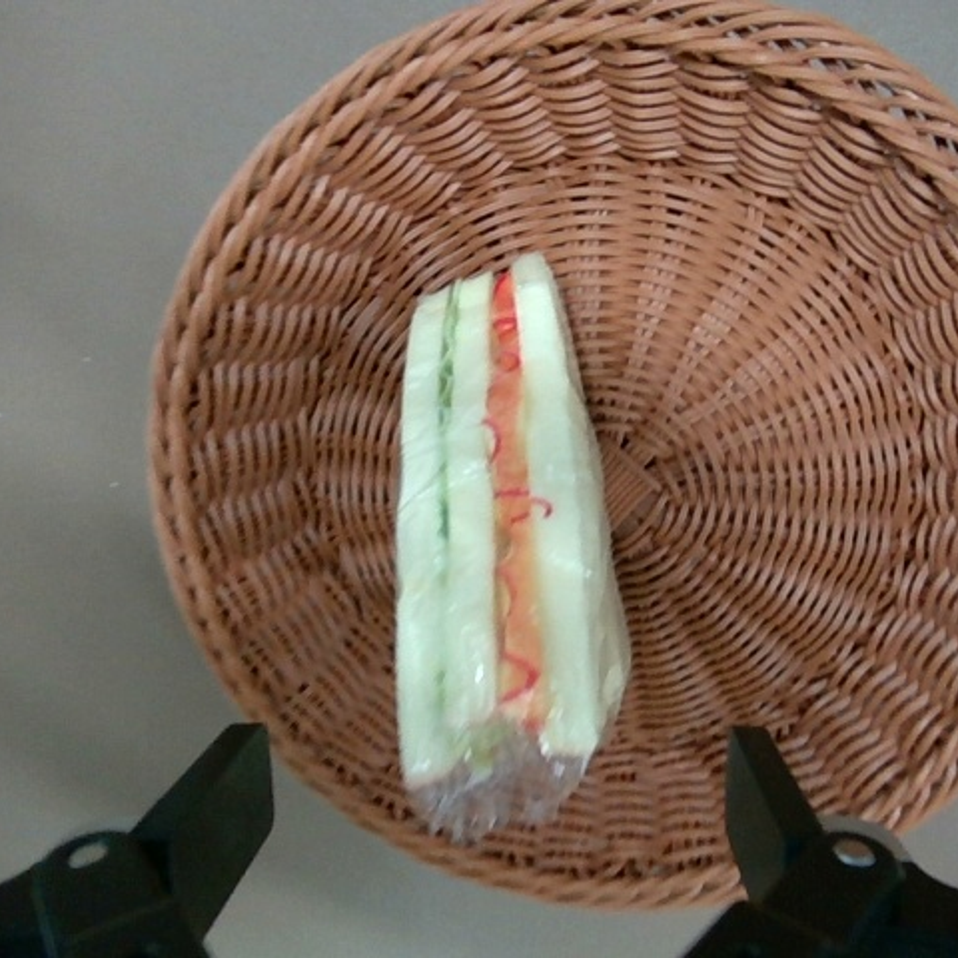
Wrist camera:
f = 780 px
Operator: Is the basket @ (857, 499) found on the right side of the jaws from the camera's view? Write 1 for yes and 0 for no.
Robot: 1
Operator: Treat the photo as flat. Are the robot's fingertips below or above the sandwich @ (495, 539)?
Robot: below
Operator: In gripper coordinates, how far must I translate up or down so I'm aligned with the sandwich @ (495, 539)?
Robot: 3.4 centimeters up
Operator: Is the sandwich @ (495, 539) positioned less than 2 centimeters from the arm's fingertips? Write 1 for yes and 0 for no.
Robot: 0
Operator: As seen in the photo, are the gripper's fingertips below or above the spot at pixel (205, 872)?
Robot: above
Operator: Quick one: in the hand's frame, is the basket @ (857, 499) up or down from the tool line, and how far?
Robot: 3.1 centimeters up
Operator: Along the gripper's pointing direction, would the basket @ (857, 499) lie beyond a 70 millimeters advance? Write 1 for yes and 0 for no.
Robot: 1
